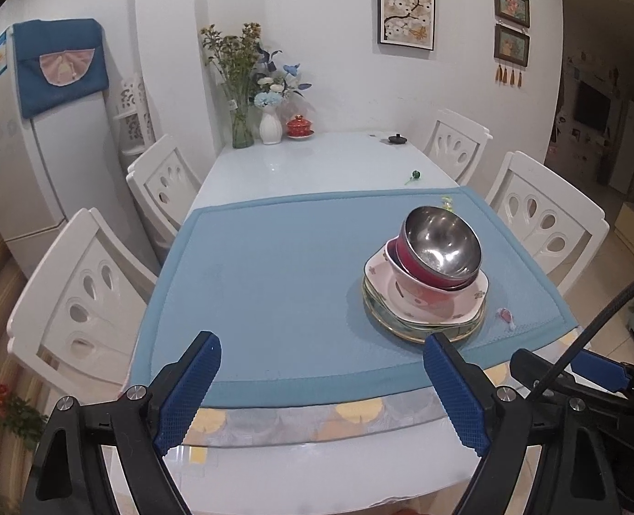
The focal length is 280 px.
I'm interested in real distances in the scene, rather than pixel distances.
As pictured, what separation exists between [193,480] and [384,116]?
1.36m

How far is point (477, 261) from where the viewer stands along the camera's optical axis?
330mm

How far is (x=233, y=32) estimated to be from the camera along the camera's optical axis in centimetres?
81.9

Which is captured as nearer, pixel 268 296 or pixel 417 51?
pixel 268 296

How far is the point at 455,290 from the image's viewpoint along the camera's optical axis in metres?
0.32

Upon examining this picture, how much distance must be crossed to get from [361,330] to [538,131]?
1748 mm

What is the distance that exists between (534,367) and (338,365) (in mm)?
267

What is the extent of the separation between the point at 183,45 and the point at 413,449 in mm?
1205

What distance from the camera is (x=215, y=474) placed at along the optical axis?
0.24 meters

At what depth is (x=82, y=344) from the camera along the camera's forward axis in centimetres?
34.7

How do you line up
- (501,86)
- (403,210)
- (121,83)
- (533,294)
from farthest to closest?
(501,86), (121,83), (403,210), (533,294)

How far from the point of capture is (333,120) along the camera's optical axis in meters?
1.14

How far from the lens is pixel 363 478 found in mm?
240

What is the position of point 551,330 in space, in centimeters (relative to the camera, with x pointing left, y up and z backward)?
(-39.4, -12.3, -34.1)

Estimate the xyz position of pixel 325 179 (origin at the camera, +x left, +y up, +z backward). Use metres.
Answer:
(-0.023, 0.221, -0.781)

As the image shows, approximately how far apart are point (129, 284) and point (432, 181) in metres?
0.85

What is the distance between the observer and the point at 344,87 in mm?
1042

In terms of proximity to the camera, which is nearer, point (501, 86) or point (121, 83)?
point (121, 83)

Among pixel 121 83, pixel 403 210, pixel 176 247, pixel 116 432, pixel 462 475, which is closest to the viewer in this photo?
pixel 116 432

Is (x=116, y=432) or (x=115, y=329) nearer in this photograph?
(x=116, y=432)

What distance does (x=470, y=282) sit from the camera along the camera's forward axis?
0.33 meters

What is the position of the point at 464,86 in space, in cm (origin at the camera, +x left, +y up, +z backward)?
(-71.2, 82.8, -104.3)

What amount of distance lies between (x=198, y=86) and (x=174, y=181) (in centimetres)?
37.4
